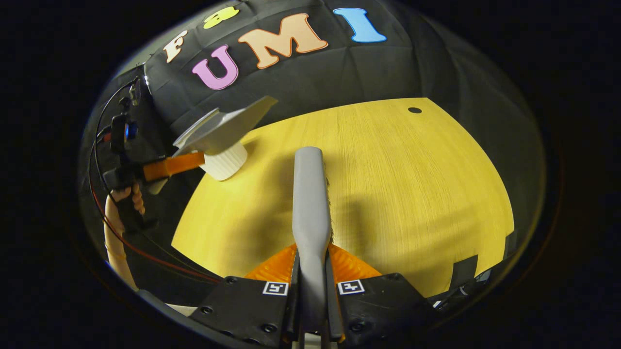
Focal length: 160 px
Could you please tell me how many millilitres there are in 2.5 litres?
2,500 millilitres
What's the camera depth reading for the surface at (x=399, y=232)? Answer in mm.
225
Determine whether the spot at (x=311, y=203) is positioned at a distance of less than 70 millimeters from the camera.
Nope
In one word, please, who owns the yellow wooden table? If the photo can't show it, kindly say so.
Unknown
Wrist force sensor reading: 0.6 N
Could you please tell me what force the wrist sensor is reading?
The wrist force sensor reads 0.6 N.
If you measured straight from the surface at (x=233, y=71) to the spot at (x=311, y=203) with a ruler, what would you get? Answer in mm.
838
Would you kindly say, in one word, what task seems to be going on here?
Cleaning
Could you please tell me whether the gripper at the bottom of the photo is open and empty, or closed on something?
It is closed on a long grey object.
